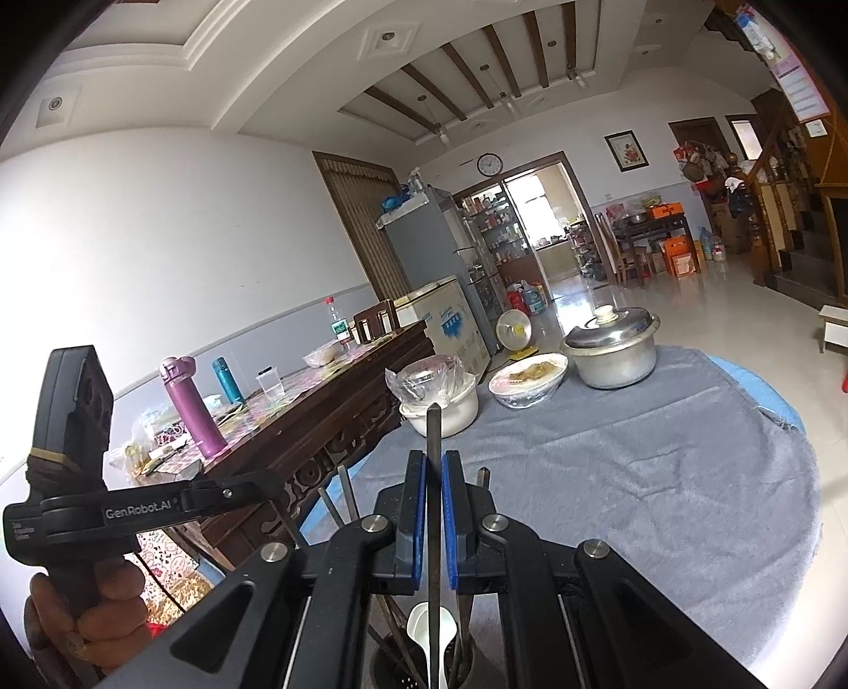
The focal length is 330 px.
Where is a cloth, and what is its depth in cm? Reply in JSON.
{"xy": [672, 467], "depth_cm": 32.0}
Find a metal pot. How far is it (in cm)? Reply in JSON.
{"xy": [614, 350], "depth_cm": 51.6}
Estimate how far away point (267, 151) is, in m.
1.937
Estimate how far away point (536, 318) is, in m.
3.940
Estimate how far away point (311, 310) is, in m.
2.102
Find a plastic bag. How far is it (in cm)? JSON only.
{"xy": [434, 379], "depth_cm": 66.7}
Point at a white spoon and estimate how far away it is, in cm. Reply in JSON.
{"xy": [416, 627], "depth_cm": 17.9}
